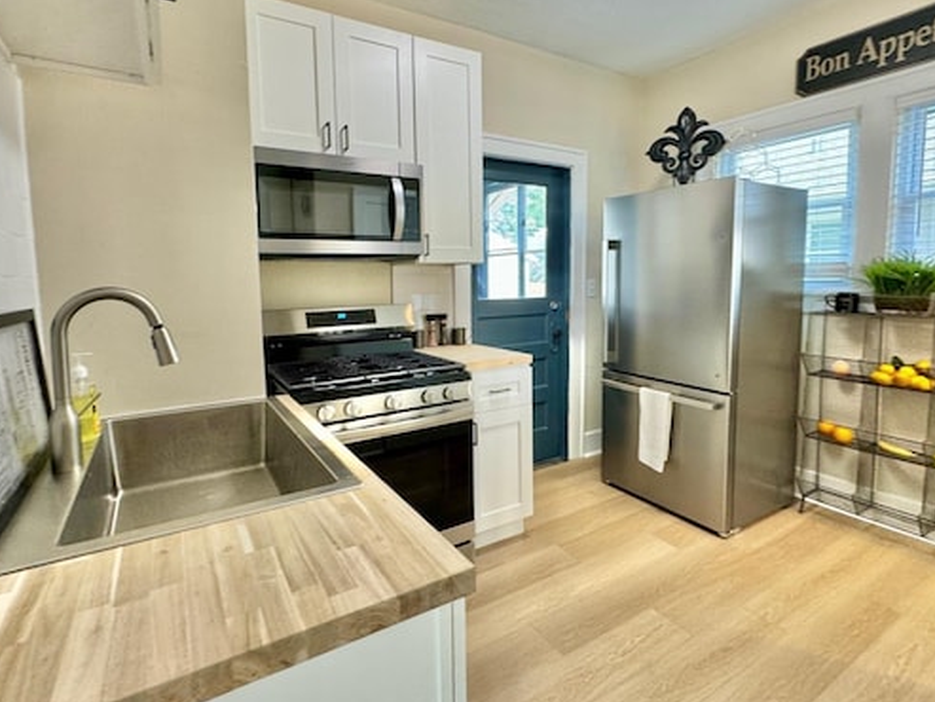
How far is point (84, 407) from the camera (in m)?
1.205
